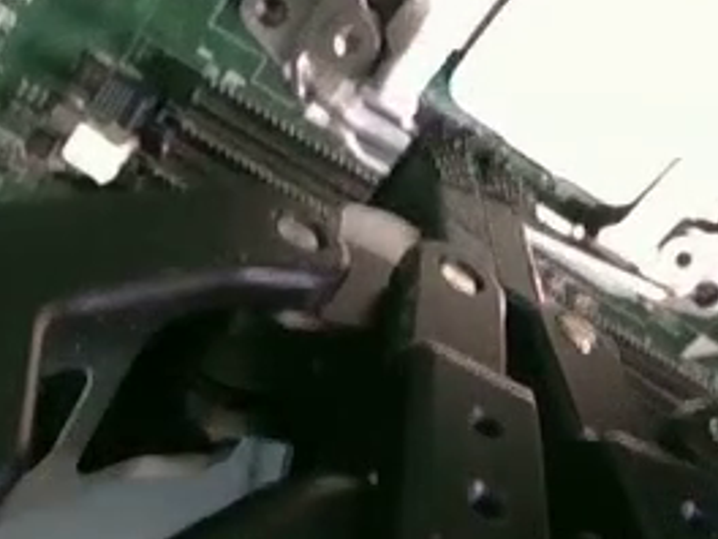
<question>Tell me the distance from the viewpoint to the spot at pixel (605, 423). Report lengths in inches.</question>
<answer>4.2in</answer>
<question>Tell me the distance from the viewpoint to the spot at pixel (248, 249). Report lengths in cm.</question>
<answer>10.5cm</answer>
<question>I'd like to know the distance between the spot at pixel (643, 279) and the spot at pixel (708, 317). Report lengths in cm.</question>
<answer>1.7cm</answer>
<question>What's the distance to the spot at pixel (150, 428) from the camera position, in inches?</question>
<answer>4.1in</answer>
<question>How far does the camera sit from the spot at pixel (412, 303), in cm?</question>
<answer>10.9cm</answer>
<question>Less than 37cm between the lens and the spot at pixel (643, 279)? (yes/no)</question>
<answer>yes</answer>
